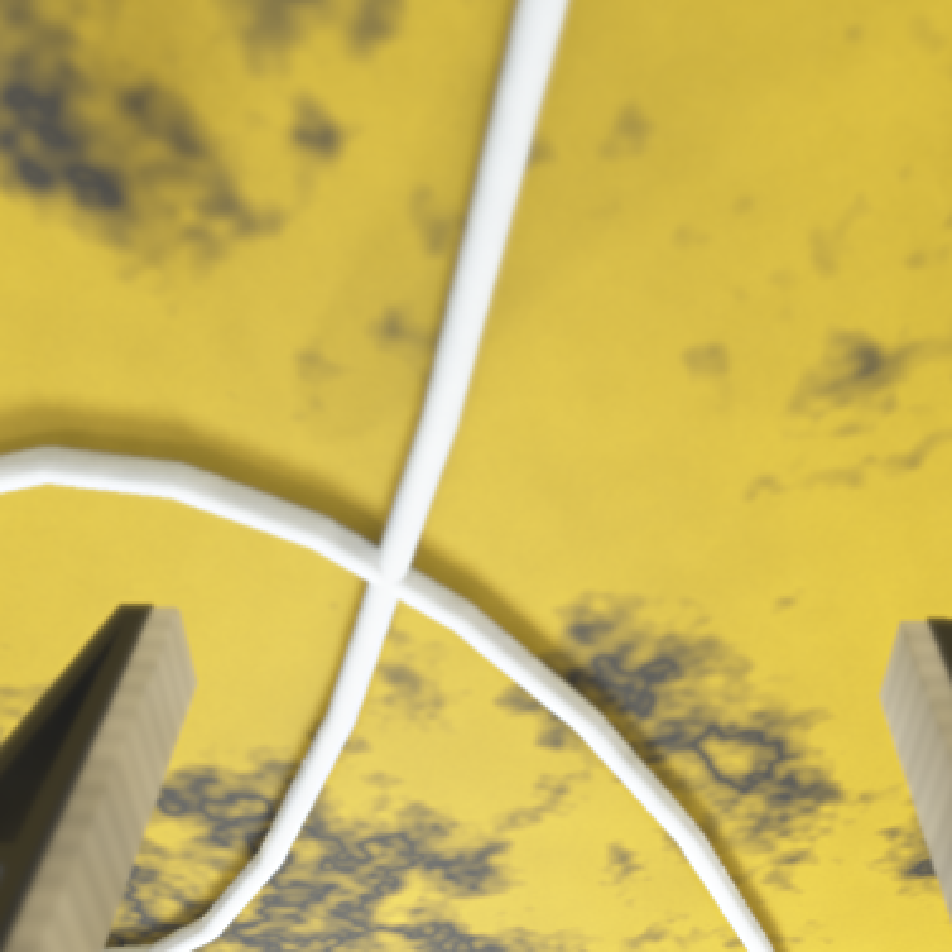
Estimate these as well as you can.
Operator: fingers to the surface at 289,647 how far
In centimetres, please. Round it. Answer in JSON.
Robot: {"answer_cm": 4}
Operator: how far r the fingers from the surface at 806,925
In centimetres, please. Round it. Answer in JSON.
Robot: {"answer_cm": 11}
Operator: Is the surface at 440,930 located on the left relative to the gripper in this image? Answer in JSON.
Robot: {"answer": true}
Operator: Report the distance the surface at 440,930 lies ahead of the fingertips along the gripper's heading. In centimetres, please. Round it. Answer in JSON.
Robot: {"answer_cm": 3}
